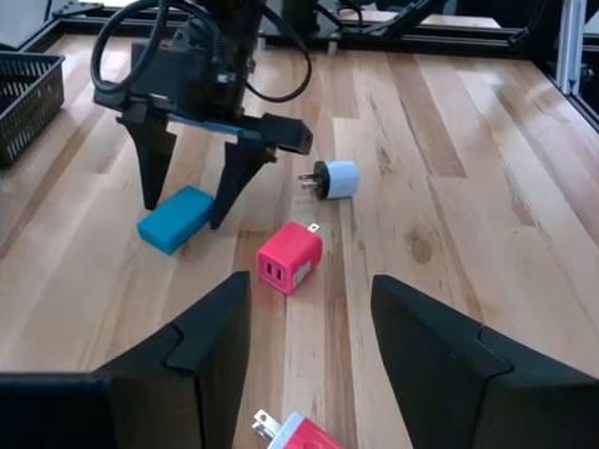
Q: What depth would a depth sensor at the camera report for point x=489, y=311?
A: 31.5 centimetres
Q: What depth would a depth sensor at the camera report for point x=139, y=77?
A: 26.9 centimetres
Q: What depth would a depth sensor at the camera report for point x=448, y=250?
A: 35.6 centimetres
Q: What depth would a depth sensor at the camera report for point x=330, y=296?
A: 31.2 centimetres
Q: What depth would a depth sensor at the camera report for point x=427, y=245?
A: 35.9 centimetres
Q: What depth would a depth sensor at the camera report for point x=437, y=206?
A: 39.5 centimetres
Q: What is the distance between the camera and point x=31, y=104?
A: 40.0 centimetres
